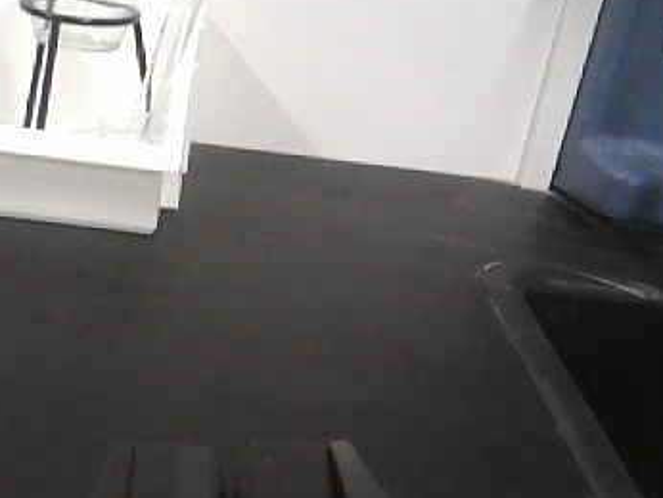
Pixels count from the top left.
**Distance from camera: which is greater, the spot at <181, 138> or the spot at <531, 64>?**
The spot at <531, 64>

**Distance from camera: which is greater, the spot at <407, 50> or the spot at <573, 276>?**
The spot at <407, 50>

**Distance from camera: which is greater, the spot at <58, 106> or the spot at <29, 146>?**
The spot at <58, 106>

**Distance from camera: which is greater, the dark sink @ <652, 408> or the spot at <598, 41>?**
The spot at <598, 41>

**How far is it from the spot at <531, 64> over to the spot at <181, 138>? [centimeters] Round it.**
About 37 centimeters

